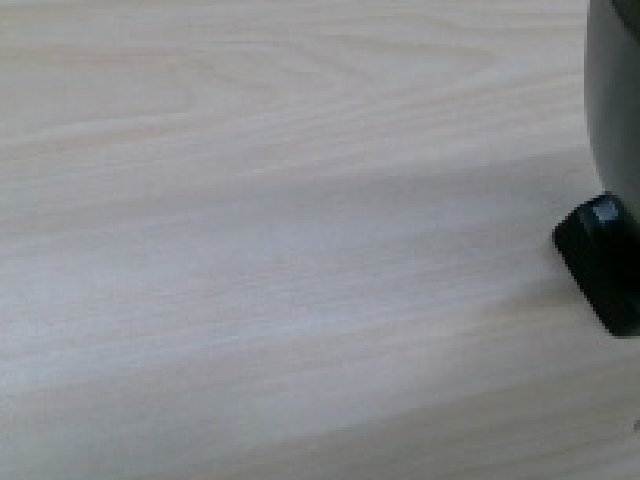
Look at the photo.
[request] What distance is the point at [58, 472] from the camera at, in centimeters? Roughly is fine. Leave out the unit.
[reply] 18
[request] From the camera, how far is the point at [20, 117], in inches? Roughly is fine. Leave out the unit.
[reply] 9
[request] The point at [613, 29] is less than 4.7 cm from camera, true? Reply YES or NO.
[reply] NO
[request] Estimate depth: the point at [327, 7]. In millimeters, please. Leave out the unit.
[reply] 287
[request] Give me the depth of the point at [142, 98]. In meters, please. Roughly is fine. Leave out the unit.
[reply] 0.25
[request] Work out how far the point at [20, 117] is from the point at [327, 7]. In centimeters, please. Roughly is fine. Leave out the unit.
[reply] 13
